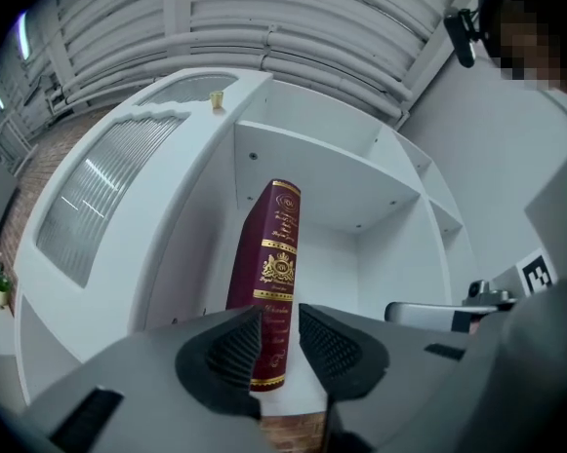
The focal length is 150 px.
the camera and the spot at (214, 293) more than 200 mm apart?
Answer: yes
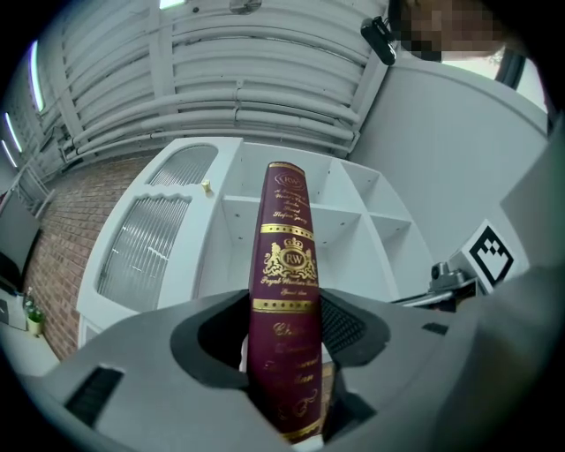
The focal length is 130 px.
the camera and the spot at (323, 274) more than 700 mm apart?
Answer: no
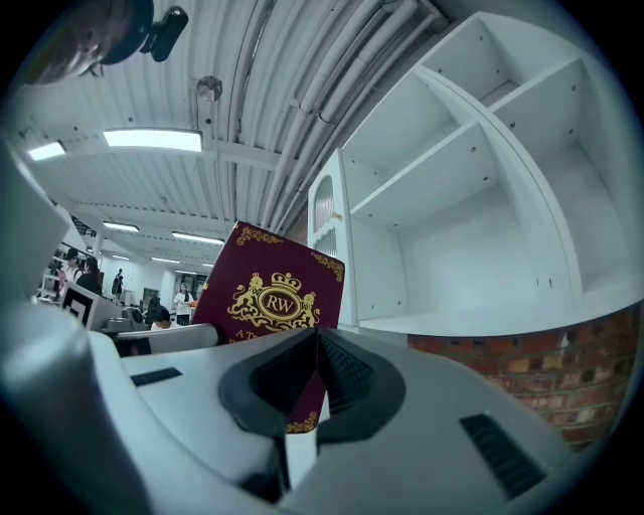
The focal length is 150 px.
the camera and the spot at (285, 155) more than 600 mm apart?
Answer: yes
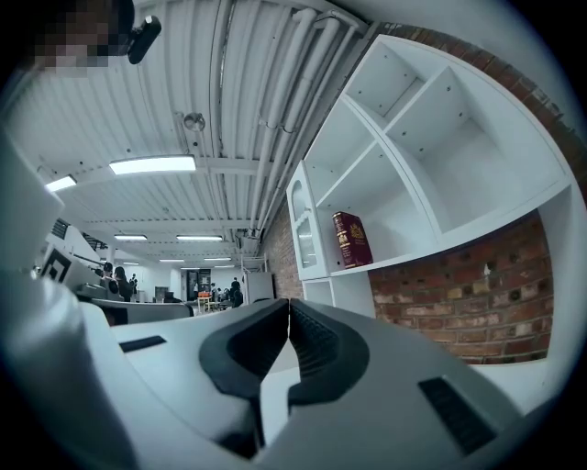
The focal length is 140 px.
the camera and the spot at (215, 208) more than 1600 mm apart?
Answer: yes
